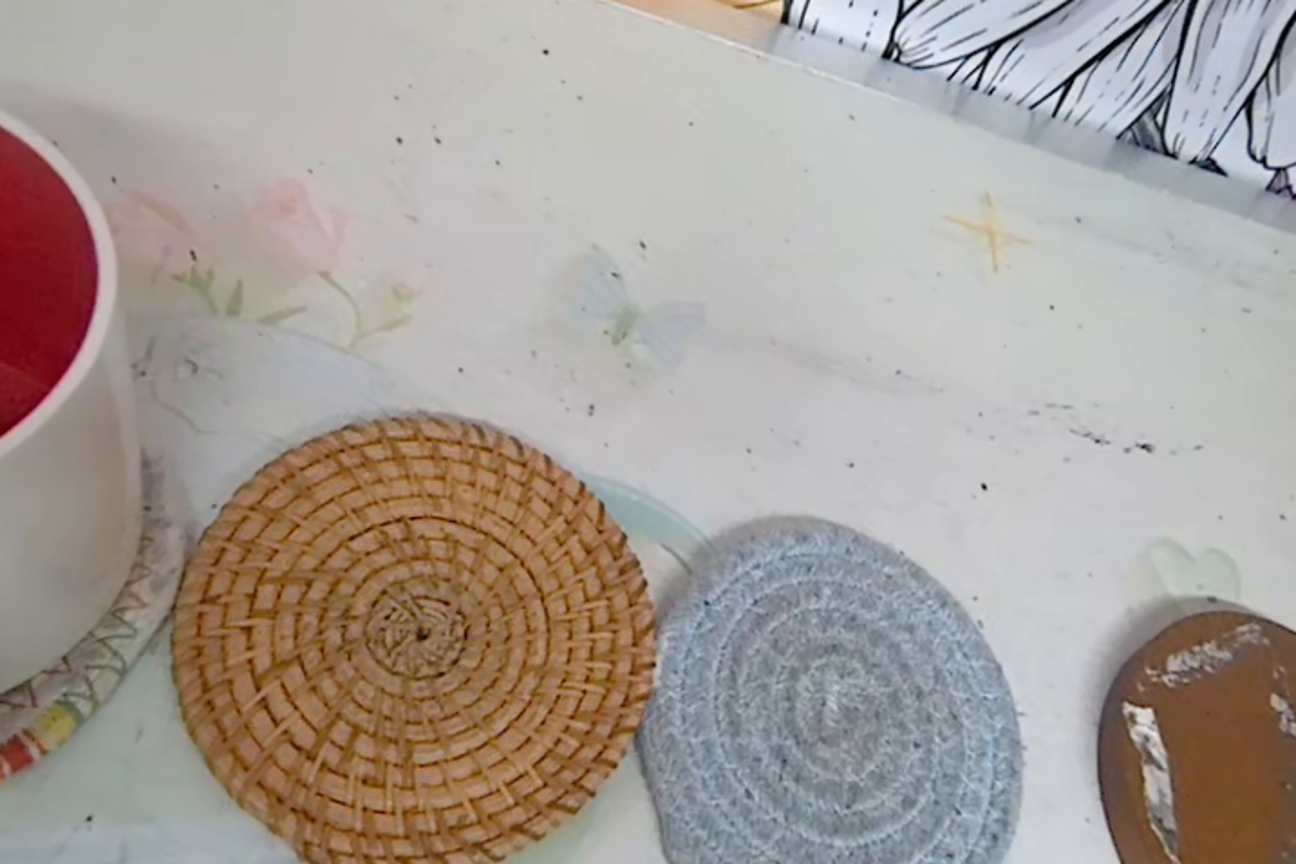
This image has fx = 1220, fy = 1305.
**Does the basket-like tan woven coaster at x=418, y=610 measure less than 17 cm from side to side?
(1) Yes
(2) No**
1

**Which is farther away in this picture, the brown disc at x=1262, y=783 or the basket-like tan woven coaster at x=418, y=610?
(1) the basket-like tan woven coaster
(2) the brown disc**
2

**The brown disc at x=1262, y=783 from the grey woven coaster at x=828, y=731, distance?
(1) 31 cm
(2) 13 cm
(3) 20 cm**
2

